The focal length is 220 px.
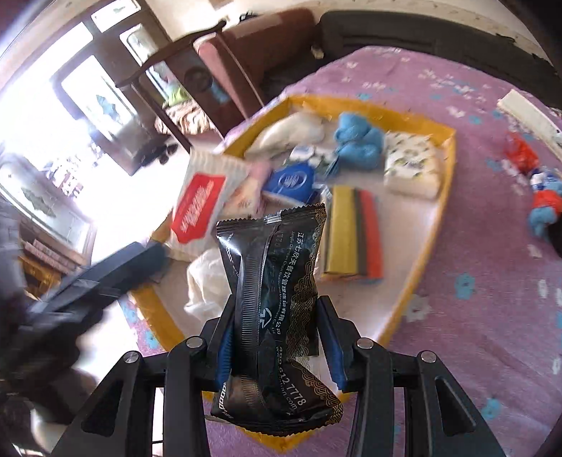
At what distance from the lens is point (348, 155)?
0.21 meters

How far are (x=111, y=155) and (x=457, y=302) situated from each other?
323.9 centimetres

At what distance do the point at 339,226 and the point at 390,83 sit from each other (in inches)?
13.96

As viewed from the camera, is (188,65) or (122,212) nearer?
(188,65)

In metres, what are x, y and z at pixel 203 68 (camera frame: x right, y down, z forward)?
(-0.276, -0.585, 0.604)

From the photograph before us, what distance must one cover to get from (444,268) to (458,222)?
52 mm

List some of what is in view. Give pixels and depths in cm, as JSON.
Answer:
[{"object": "black packet", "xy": [277, 304], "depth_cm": 9.8}]

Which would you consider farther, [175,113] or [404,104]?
[175,113]

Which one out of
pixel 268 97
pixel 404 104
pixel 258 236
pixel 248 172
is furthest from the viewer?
pixel 268 97

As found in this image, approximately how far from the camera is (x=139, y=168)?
2.46 m

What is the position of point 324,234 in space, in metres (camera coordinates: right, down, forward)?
(0.033, 0.005, 0.165)

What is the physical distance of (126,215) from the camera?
6.377ft

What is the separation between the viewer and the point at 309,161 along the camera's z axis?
21.0 cm

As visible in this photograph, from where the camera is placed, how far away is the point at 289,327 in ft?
0.32

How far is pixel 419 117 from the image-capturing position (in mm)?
184

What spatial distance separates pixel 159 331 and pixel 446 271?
0.811ft

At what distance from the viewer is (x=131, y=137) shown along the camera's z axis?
7.310ft

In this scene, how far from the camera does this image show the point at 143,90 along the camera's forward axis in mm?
507
